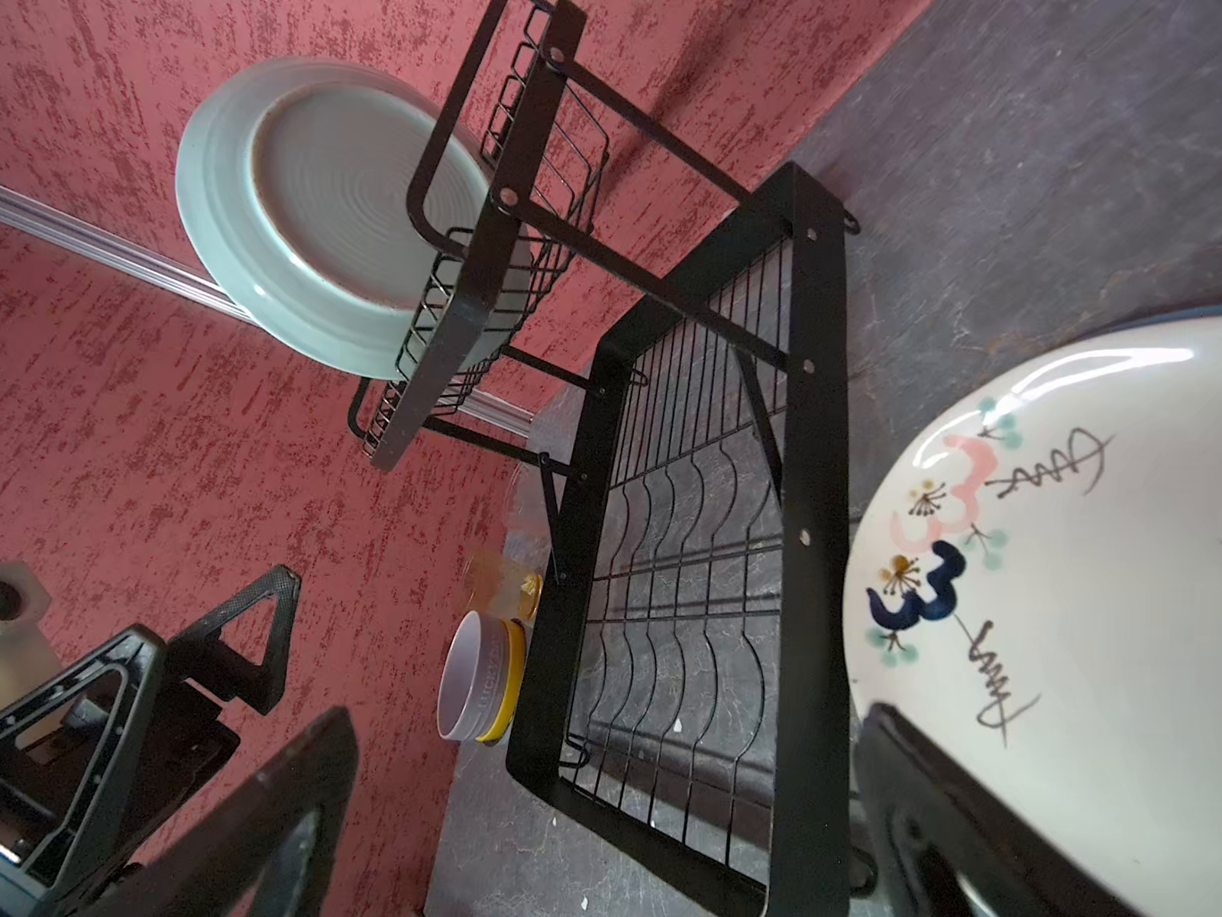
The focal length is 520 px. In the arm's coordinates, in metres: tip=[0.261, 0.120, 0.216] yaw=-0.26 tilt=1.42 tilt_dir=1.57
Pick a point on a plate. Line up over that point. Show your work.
Plate: pixel (305, 141)
Going straight down, the gripper lands at: (1105, 851)
Gap right in the image: about -0.064 m
Gap up in the image: about 0.278 m
Image right, in the arm's axes = (cos(yaw), sin(yaw)) = (cos(-0.26), sin(-0.26)) = (0.966, -0.257)
Image up, in the arm's axes = (-sin(yaw), cos(yaw)) = (0.257, 0.966)
Move = gap right * image right + gap up * image up = -0.064 * (0.966, -0.257) + 0.278 * (0.257, 0.966) = (0.010, 0.285) m
Target = tip + move = (0.261, 0.120) + (0.010, 0.285) = (0.271, 0.405) m
Distance to move = sqrt(0.010^2 + 0.285^2) = 0.285 m
Lined up before the move (within 0.02 m)? 0.285 >= 0.02, so no
